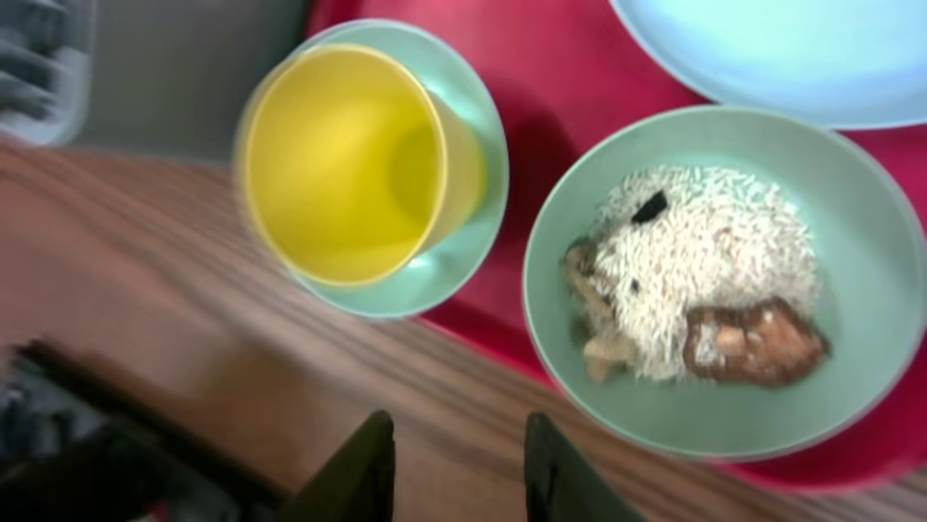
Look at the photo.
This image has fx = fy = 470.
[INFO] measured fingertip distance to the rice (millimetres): 143
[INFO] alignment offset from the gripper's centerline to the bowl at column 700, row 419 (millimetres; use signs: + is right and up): 93, -60
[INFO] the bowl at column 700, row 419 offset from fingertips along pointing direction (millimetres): 67
